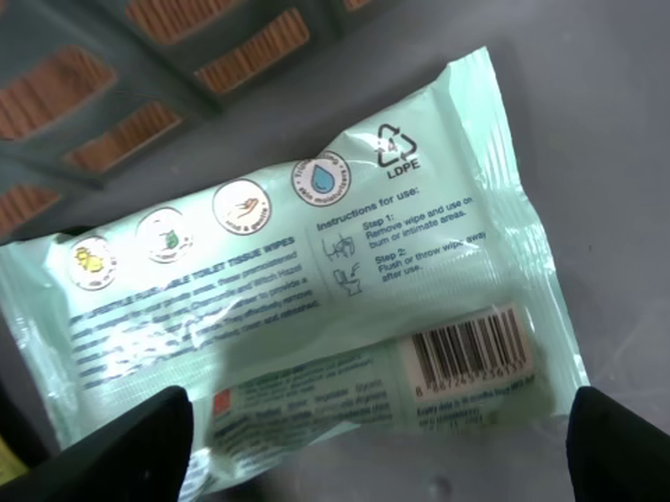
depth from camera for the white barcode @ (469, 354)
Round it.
10 centimetres

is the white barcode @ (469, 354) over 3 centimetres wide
nope

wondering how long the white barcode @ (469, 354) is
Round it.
3 centimetres

